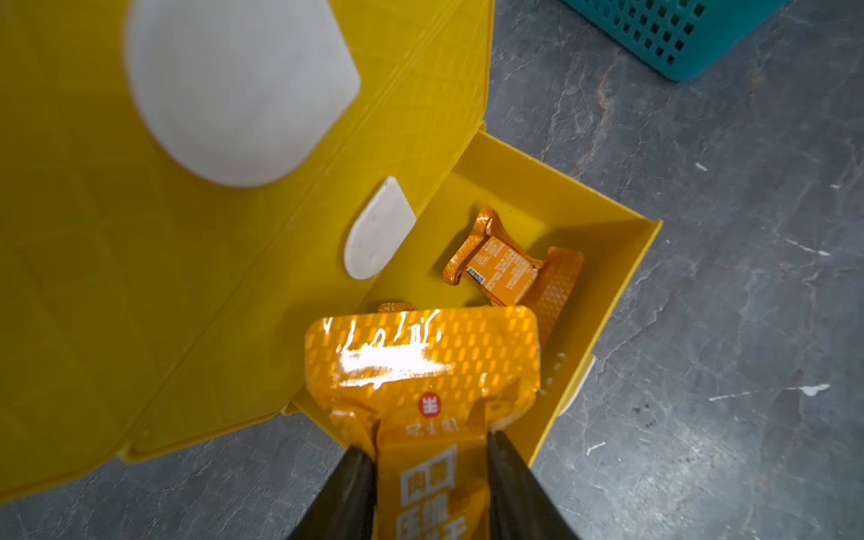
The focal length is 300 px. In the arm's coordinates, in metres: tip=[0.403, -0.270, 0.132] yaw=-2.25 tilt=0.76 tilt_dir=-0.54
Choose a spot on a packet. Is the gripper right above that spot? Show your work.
Packet: at (517, 280)
Where the gripper would land: (429, 443)
Gap right in the image ≈ 0.048 m
Gap up in the image ≈ 0.075 m
Image right, in the arm's axes = (cos(yaw), sin(yaw)) = (cos(-2.25), sin(-2.25)) = (-0.628, -0.778)
Image up, in the arm's axes = (-sin(yaw), cos(yaw)) = (0.778, -0.628)
Move = gap right * image right + gap up * image up = 0.048 * (-0.628, -0.778) + 0.075 * (0.778, -0.628) = (0.028, -0.084) m
New position = tip + move = (0.403, -0.270) + (0.028, -0.084) = (0.431, -0.354) m
Length of the move = sqrt(0.028^2 + (-0.084)^2) = 0.089 m
Lined up (within 0.02 m)? 0.089 >= 0.02, so no
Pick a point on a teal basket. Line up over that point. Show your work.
Teal basket: at (679, 34)
Where the gripper would land: (429, 443)
Gap right in the image ≈ 0.166 m
Gap up in the image ≈ 0.228 m
Image right, in the arm's axes = (cos(yaw), sin(yaw)) = (cos(-2.25), sin(-2.25)) = (-0.628, -0.778)
Image up, in the arm's axes = (-sin(yaw), cos(yaw)) = (0.778, -0.628)
Move = gap right * image right + gap up * image up = 0.166 * (-0.628, -0.778) + 0.228 * (0.778, -0.628) = (0.073, -0.272) m
New position = tip + move = (0.403, -0.270) + (0.073, -0.272) = (0.476, -0.542) m
Length of the move = sqrt(0.073^2 + (-0.272)^2) = 0.282 m
Lined up before the move (within 0.02 m)? 0.282 >= 0.02, so no
